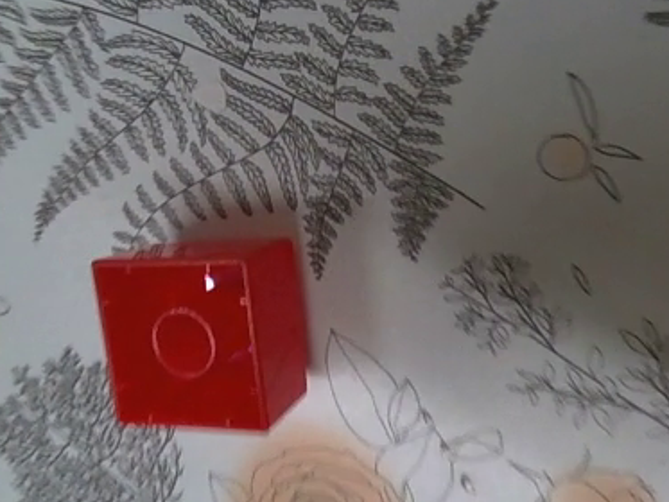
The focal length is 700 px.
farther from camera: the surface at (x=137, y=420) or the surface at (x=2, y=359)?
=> The surface at (x=2, y=359).
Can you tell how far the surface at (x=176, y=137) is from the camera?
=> 143 mm.
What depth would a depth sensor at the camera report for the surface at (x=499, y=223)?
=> 125 mm.
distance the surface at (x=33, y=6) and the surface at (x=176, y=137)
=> 42 mm.
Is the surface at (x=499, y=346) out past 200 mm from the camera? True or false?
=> False.
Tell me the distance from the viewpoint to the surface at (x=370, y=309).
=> 135 mm.
